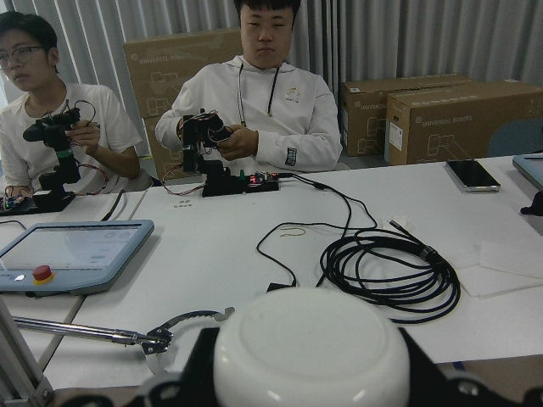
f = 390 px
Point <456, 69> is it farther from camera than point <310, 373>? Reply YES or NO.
YES
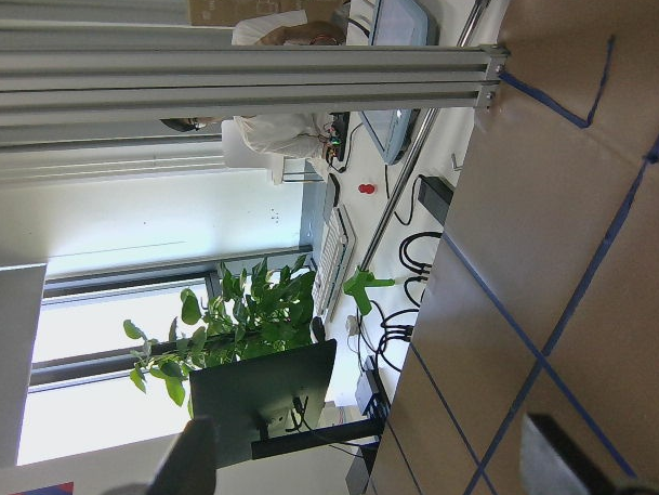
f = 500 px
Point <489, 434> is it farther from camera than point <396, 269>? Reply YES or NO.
NO
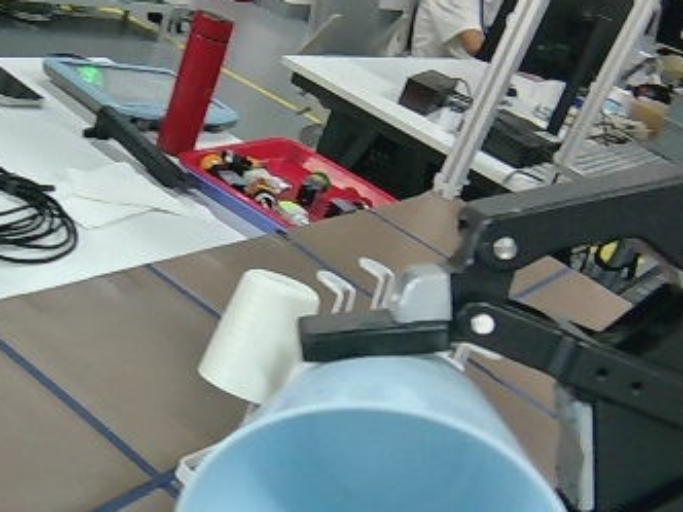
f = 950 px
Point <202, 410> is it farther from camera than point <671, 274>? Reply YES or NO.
YES
